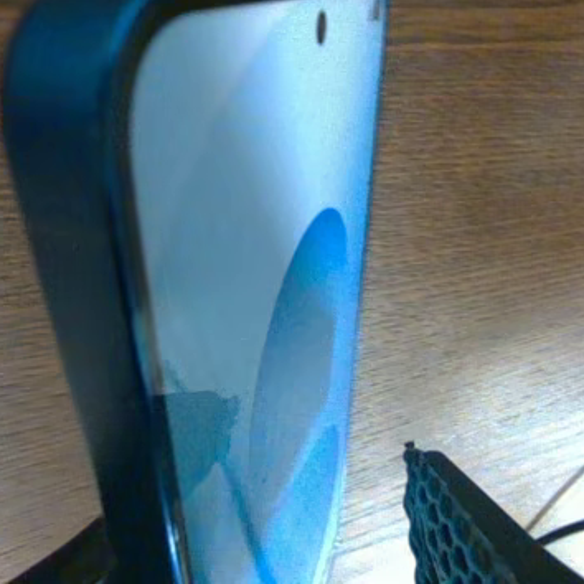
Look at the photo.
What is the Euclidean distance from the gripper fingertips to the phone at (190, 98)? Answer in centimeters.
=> ~6.6 cm
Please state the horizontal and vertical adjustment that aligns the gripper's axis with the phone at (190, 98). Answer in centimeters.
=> 1.8 cm to the left, then 6.3 cm up
